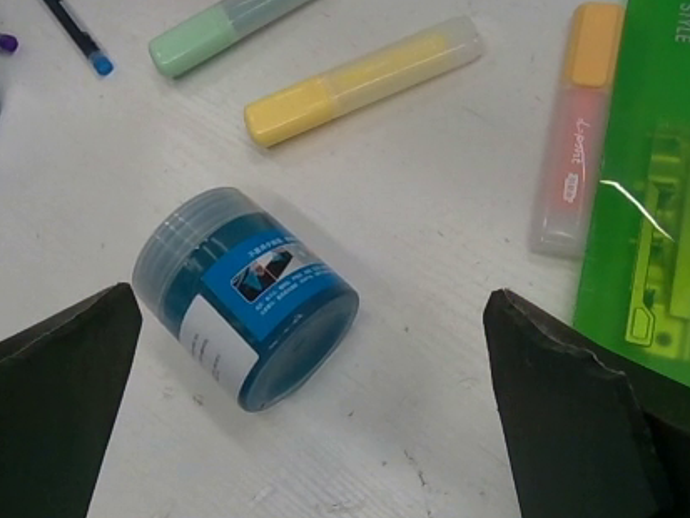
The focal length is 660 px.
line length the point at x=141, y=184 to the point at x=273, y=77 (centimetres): 8.8
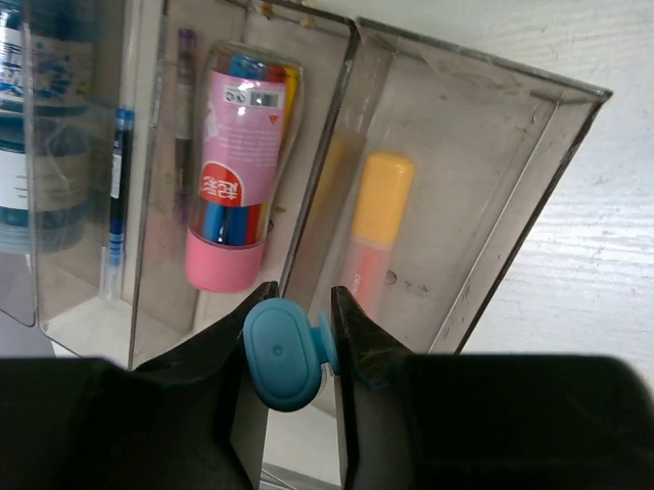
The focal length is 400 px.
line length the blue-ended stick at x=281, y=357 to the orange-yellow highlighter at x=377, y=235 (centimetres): 11.9
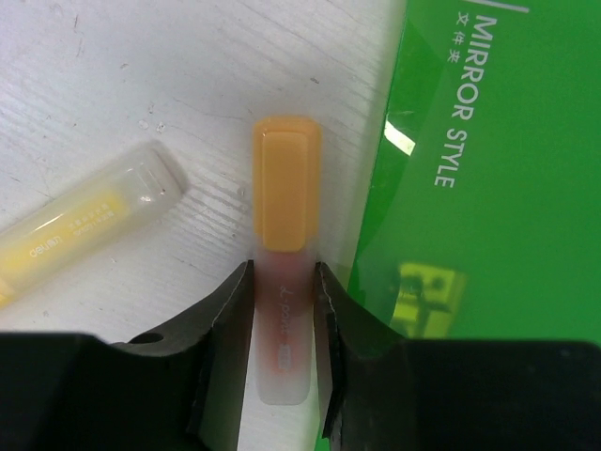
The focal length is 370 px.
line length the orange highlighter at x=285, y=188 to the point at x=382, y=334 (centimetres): 6.0
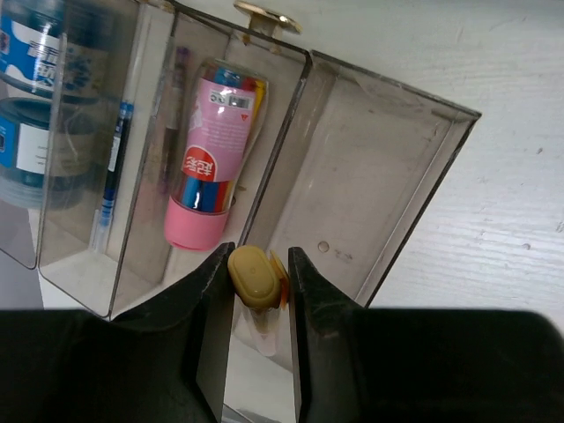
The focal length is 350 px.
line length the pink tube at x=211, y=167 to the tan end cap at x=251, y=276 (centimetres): 11.5
